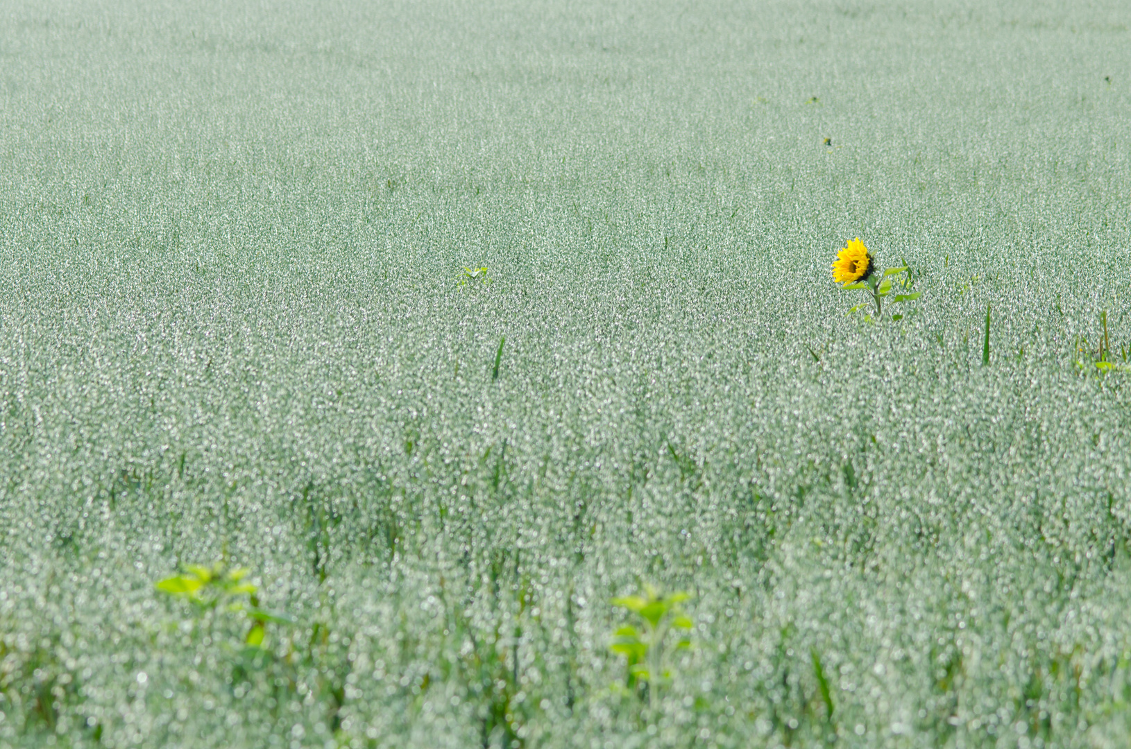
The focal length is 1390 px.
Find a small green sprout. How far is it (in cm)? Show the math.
Pixel: (223, 592)
Edge pixels: (166, 578), (292, 623)
Size in pixels = √((292 − 166)² + (623 − 578)²) = 134 px
True size ≈ 28.1 cm
Depth = focal length × true size / size in pixels = 1390 × 28.1 / 134 = 291.5 cm
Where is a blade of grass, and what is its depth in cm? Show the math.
Pixel: (822, 682)
Edge pixels: (813, 648), (831, 718)
Size in pixels = √((831 − 813)² + (718 − 648)²) = 72 px
True size ≈ 15.0 cm
Depth = focal length × true size / size in pixels = 1390 × 15.0 / 72 = 289.6 cm
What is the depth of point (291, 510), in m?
3.667
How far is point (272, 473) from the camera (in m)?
3.786
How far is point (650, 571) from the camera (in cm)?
337.3
